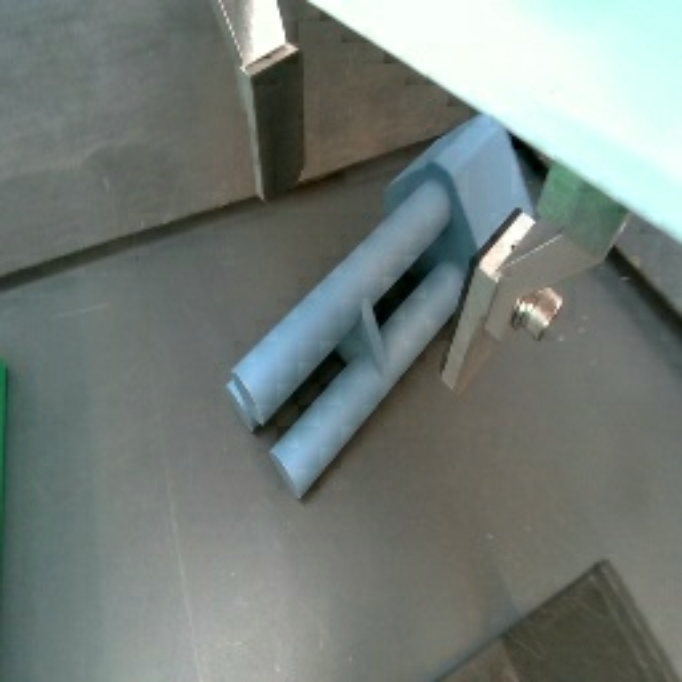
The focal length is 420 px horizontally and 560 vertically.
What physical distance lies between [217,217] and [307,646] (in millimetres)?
183

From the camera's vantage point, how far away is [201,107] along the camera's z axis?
23.5cm

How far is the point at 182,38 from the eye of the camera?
0.228 m

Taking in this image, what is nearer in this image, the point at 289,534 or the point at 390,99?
the point at 289,534

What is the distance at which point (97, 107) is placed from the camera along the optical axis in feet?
0.726

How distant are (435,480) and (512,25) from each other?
0.139 metres

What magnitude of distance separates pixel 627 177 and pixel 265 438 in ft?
0.505

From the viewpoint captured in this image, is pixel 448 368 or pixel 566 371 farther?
pixel 566 371

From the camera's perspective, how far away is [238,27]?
127mm

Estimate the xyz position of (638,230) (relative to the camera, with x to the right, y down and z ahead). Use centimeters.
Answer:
(16.5, -4.6, 22.3)

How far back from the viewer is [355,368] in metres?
0.176

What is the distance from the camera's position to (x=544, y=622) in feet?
0.440

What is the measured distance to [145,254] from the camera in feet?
0.782

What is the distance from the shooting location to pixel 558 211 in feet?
0.317

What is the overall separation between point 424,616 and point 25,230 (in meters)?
0.241

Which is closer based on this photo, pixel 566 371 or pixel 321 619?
pixel 321 619

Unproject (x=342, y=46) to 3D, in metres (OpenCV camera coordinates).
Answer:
(0.006, -0.135, 0.252)

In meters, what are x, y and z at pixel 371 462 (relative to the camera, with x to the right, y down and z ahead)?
(0.017, 0.039, 0.181)

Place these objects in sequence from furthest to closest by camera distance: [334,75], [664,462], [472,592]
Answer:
[334,75] → [664,462] → [472,592]

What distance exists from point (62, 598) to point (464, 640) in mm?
149

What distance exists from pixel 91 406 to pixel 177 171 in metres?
0.107

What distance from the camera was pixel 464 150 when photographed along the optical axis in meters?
0.185

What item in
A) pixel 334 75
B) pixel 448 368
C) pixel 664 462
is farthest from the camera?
pixel 334 75
